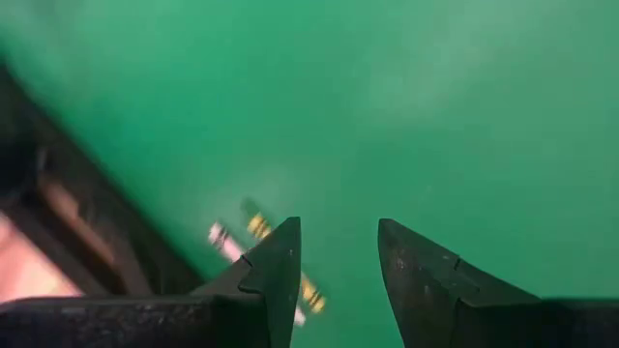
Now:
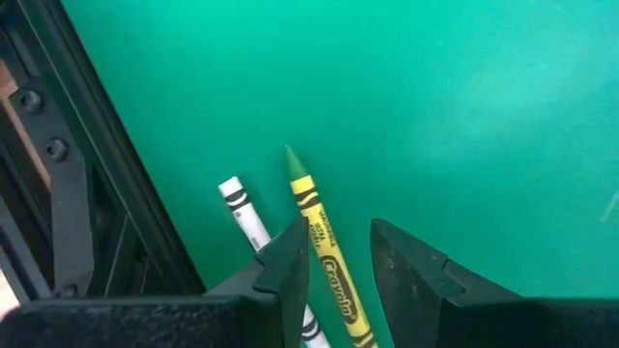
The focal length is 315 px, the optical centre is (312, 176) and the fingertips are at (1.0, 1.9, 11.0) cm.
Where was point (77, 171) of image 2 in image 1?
[125, 247]
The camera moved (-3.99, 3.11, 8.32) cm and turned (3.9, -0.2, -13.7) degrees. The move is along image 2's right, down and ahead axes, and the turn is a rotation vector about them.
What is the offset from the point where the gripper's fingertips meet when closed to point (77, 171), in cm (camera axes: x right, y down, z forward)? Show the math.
Match in image 1: (125, 247)
Lens distortion: small
Corrected for the turn = (125, 247) rotated by (-3.9, 0.2, 13.7) degrees = (110, 222)
Parallax in y = 222 − 171 = 51 px
Pixels from centre = 222 − 176 = 46 px
Depth = (focal length × move down − pixels from centre × move ahead) ÷ parallax = (315 × 3.11 − 46 × 8.32) ÷ 51 = (979.65 − 382.72) ÷ 51 = 596.93 ÷ 51 = 11.7 cm
Right of the camera = (x − centre x) × depth ÷ focal length = (77 − 312) × 11.7 ÷ 315 = -8.7 cm
Down from the camera = (y − centre y) × depth ÷ focal length = (171 − 176) × 11.7 ÷ 315 = -0.2 cm
From the fingertips = (right, down, depth) − fingertips = (-8.7, -0.2, 11.7) − (1.0, 1.9, 11.0) = (-9.7, -2.1, 0.7) cm
Would the fingertips close on that exact spot? no
